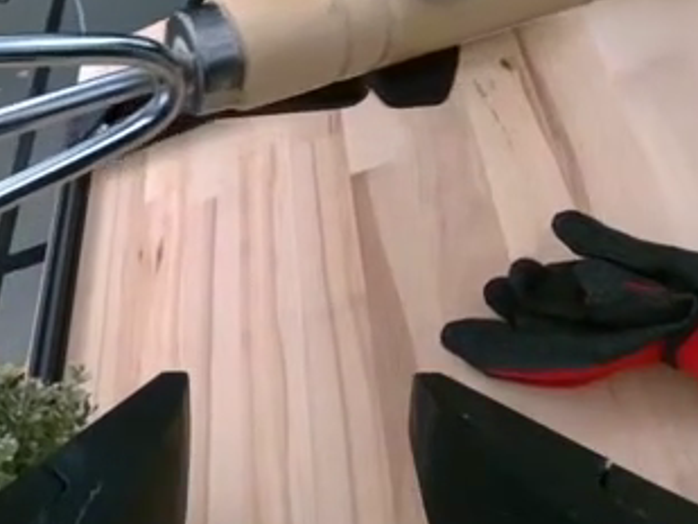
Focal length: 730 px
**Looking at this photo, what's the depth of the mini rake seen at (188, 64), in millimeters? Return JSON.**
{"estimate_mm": 103}

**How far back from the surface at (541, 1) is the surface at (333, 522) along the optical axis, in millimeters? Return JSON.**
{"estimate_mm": 286}

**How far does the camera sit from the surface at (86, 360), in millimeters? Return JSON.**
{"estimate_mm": 548}

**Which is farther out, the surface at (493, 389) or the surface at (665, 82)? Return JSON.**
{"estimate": "surface at (665, 82)"}

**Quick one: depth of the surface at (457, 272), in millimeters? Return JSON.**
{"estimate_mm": 481}

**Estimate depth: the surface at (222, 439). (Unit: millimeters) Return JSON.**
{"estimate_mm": 469}

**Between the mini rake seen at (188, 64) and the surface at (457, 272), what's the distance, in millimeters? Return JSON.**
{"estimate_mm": 390}

